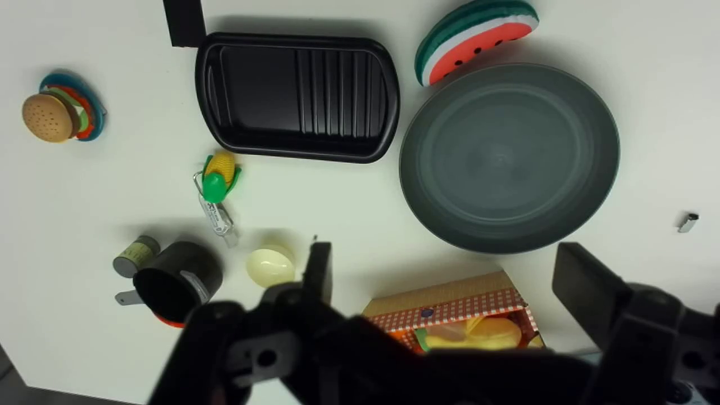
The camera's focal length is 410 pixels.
Would a gripper entering from the left border of the photo reach the plush watermelon wedge sooner than one entering from the right border? No
Which border of the image, left or right, is farther from the plush watermelon wedge? Left
